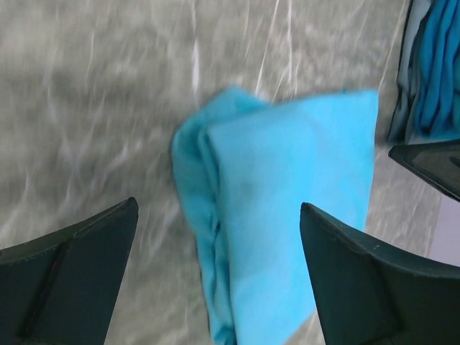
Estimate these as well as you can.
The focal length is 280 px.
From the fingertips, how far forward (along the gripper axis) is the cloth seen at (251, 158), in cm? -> 5.2 cm.
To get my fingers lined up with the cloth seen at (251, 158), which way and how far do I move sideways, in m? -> 0.021 m right.
